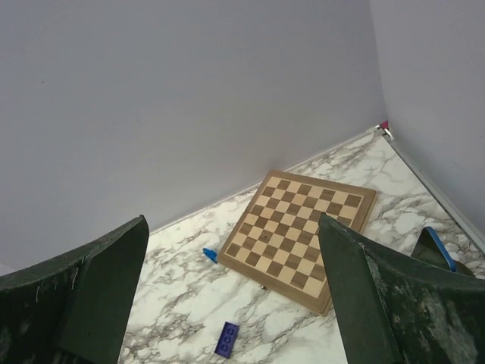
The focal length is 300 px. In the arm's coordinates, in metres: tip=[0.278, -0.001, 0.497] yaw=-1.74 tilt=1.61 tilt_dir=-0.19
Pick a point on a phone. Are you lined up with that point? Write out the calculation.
Phone: pixel (430, 250)
Where the gripper would land, going straight down: below the image
Gap right in the image ≈ 0.135 m
Gap up in the image ≈ 0.123 m
Image right, in the arm's axes = (cos(yaw), sin(yaw)) = (cos(-1.74), sin(-1.74)) = (-0.168, -0.986)
Image up, in the arm's axes = (-sin(yaw), cos(yaw)) = (0.986, -0.168)
Move = gap right × image right + gap up × image up = 0.135 × (-0.168, -0.986) + 0.123 × (0.986, -0.168) = (0.099, -0.154) m
New position = tip + move = (0.278, -0.001) + (0.099, -0.154) = (0.377, -0.155) m
Length of the move = √(0.099² + (-0.154)²) = 0.183 m
Lined up (within 0.02 m)? 0.183 ≥ 0.02, so no
